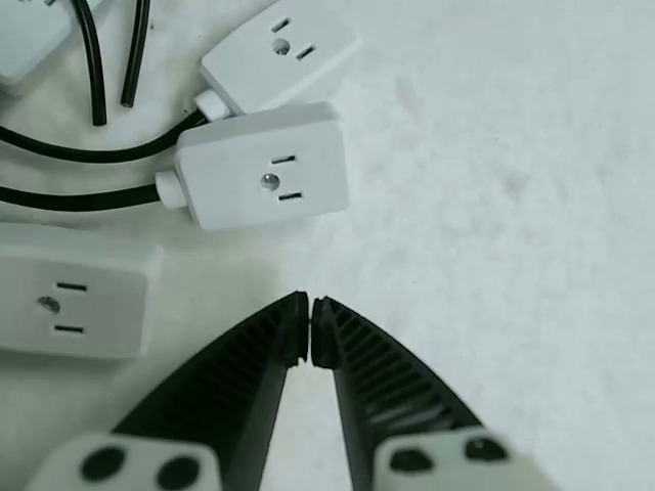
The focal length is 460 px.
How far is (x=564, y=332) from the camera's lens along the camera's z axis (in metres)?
0.166

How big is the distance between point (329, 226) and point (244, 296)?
36 mm

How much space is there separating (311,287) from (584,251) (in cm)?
10.5

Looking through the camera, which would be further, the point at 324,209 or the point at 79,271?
the point at 324,209

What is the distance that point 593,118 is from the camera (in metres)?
0.188

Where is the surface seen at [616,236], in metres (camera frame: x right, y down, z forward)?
(0.108, -0.004, 0.179)

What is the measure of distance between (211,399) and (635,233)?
0.562 ft

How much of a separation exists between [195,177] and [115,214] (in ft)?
0.118

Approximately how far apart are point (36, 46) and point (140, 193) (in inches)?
1.95

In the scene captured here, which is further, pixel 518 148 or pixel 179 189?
pixel 518 148

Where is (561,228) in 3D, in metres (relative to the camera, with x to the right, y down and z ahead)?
(0.084, -0.007, 0.174)

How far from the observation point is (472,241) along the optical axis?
165 millimetres

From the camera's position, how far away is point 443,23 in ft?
0.597

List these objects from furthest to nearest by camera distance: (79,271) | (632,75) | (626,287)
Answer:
(632,75)
(626,287)
(79,271)

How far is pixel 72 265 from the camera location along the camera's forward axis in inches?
4.40

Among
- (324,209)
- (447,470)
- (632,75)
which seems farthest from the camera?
(632,75)

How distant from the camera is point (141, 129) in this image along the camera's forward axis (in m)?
0.149

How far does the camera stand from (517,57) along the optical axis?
0.611ft

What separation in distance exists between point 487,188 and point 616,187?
56mm

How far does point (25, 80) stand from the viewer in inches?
5.27

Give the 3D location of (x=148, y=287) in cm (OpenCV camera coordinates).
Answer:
(-4.8, 1.1, 11.8)

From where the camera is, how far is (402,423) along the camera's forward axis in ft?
0.274

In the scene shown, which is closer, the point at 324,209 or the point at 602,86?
the point at 324,209
